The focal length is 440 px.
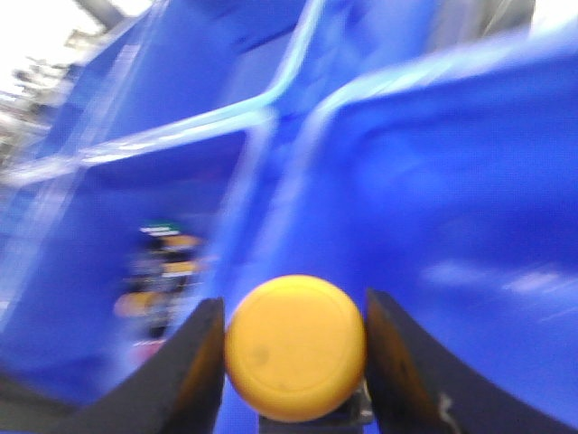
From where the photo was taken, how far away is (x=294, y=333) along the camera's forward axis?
0.107 m

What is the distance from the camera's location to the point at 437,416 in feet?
0.215

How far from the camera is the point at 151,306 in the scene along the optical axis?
1.825 feet

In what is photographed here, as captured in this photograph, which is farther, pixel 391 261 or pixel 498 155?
pixel 391 261

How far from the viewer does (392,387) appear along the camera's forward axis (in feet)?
0.299

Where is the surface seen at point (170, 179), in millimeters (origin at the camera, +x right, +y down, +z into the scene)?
(-132, -31, 506)

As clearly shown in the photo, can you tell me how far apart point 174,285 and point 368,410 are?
441 millimetres

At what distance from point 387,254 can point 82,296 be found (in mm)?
475

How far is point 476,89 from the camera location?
0.219 m

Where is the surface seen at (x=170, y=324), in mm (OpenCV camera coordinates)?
(-133, 135, 514)

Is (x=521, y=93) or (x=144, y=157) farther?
(x=144, y=157)

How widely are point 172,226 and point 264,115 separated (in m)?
0.346

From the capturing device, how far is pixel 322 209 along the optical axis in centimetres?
26.9

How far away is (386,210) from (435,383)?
0.806 feet

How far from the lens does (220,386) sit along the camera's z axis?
0.344ft

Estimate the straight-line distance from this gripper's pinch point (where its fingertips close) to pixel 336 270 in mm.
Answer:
165

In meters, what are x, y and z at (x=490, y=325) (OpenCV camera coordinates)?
(0.142, 0.082, 0.311)

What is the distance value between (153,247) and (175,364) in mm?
561

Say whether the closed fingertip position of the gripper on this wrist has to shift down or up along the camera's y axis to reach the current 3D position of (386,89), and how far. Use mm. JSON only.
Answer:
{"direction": "up", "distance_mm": 97}

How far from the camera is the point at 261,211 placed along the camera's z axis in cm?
30.6

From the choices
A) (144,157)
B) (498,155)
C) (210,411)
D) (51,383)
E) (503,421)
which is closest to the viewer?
(503,421)

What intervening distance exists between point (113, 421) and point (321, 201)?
0.211 m

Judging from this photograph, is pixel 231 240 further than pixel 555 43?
Yes

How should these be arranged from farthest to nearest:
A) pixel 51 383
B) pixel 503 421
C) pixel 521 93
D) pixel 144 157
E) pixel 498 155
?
pixel 51 383
pixel 144 157
pixel 498 155
pixel 521 93
pixel 503 421

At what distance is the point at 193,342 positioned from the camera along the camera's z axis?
89 mm

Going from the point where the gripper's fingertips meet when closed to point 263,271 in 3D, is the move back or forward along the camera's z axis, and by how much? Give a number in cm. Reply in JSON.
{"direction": "forward", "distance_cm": 13.4}

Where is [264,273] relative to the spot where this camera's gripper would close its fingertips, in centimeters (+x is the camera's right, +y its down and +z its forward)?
(-1.5, 0.6, 13.3)
